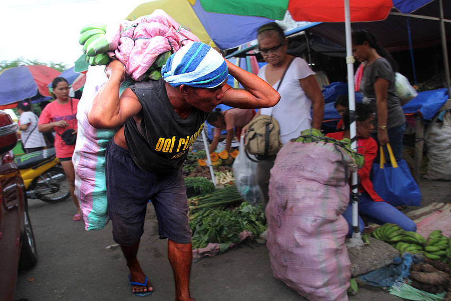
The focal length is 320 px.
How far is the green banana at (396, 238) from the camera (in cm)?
275.2
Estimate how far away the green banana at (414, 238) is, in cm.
272.3
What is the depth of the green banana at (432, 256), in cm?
254.9
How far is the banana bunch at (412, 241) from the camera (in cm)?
269.7
